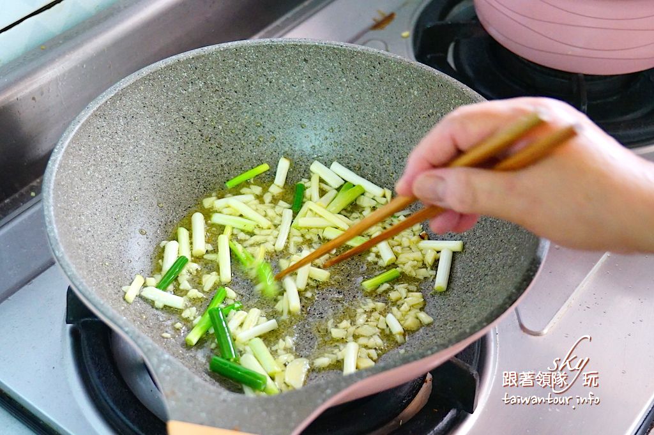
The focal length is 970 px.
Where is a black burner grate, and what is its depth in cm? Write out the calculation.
Pixel: (331, 423)
Edges: (82, 373), (471, 406)
Span in the image = √((471 - 82)² + (406 - 373)²) = 390 px
Real span ≈ 22.5 cm
Depth = focal length · real span / span in the image = 970 · 22.5 / 390 = 56.0 cm
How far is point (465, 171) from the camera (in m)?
0.489
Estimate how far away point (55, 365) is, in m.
0.577
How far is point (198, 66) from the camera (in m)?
0.665
